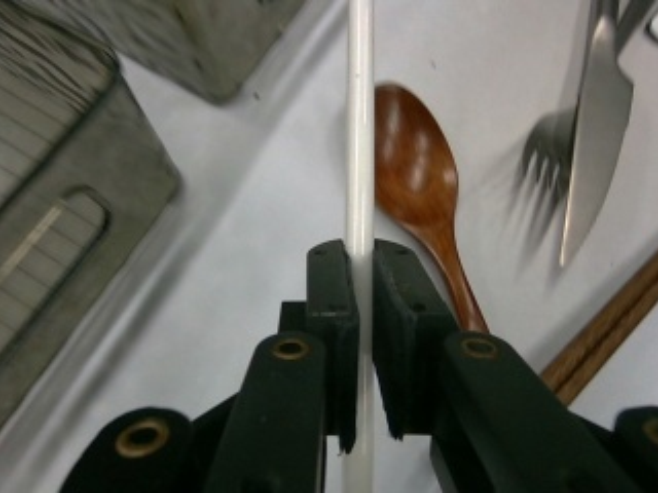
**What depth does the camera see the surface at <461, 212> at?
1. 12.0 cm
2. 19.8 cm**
2

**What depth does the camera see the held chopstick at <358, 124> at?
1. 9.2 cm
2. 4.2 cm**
1

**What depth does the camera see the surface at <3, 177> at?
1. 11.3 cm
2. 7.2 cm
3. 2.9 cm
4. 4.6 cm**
1

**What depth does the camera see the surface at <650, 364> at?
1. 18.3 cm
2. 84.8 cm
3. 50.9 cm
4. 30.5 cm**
1

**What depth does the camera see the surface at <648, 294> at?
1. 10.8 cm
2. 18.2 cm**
2

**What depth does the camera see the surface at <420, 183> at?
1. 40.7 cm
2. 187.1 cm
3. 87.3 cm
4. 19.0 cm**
4

